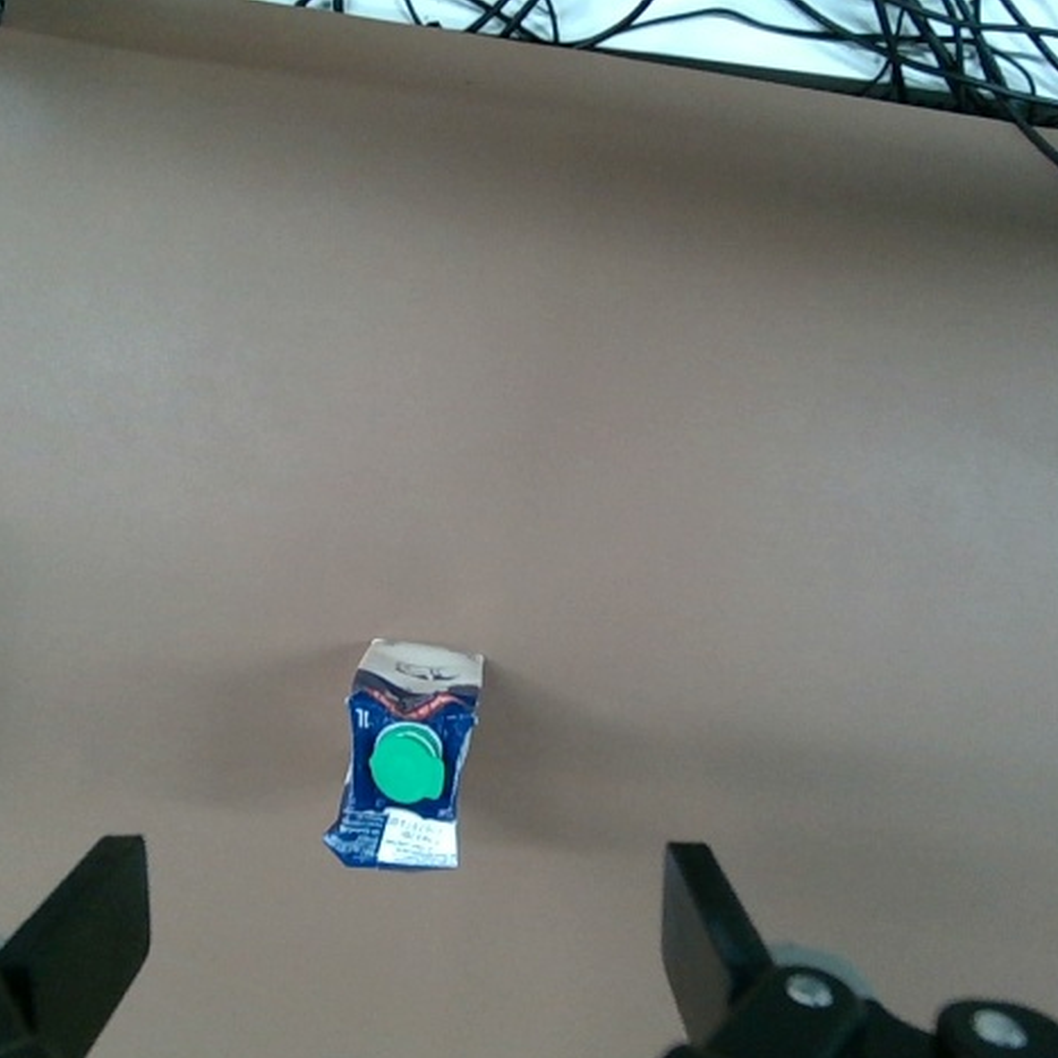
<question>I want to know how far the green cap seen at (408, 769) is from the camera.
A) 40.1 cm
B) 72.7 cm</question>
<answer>A</answer>
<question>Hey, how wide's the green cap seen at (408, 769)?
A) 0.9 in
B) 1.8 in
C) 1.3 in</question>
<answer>C</answer>
